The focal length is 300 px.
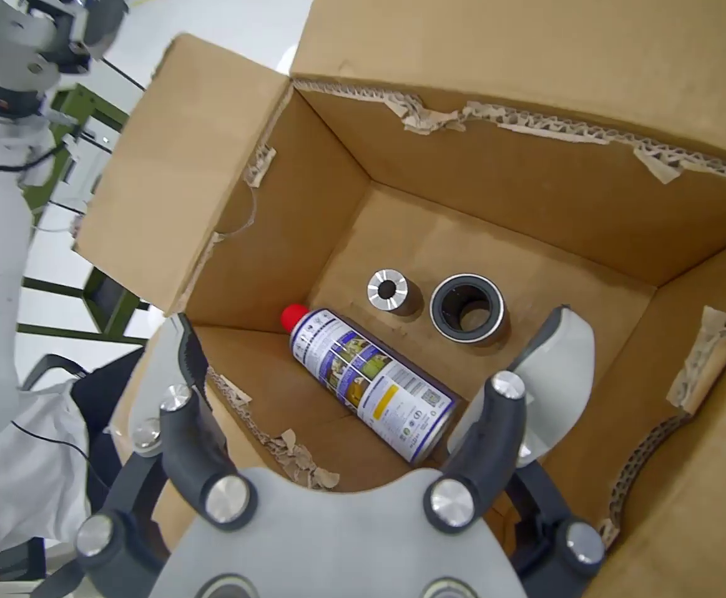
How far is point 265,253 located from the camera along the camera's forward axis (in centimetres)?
28.9

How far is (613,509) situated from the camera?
0.373ft

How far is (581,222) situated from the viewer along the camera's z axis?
198 mm

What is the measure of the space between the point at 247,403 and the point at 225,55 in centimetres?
27.6

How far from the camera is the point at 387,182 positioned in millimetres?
342

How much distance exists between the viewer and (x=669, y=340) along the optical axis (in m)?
0.151

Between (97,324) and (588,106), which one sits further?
(97,324)

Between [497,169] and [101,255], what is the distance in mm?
329

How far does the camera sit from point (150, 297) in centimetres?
24.8

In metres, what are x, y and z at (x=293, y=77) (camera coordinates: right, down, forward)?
(-0.057, -0.178, 0.228)

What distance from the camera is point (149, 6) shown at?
2.628 metres

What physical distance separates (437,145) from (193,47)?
22.3cm

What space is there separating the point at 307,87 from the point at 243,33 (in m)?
2.328

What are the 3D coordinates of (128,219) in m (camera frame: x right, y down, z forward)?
(-0.204, -0.069, 0.244)

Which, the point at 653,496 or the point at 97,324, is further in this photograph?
the point at 97,324

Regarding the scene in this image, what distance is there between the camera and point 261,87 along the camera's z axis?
8.96 inches

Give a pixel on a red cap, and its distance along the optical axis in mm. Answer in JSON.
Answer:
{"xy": [294, 317], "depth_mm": 317}

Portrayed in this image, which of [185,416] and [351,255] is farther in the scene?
[351,255]
